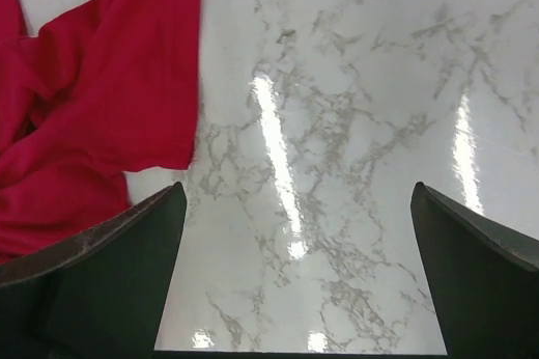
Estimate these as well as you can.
Test item: indicate whether the red cloth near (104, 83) is located left or right of the gripper.
Answer: left
depth from camera for the red cloth
[centimetres] A rough figure will do.
Answer: approximately 27 centimetres
